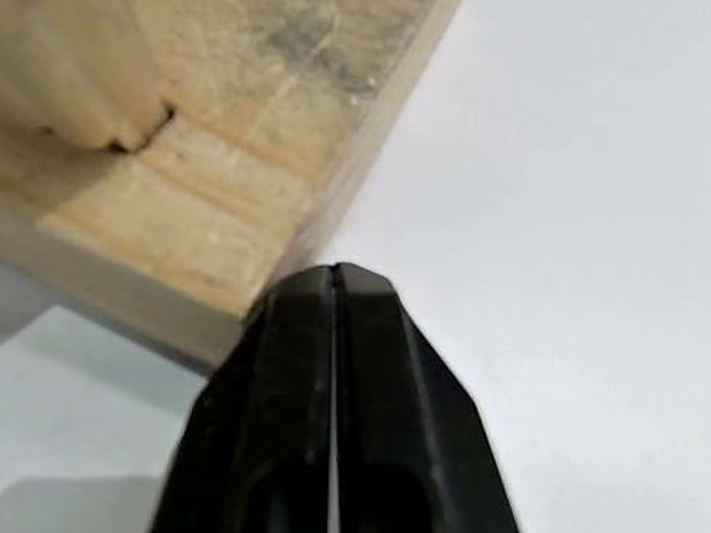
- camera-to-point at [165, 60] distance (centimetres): 9.5
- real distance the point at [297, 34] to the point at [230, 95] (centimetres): 2.5
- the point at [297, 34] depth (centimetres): 10.4
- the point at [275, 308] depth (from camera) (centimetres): 7.0
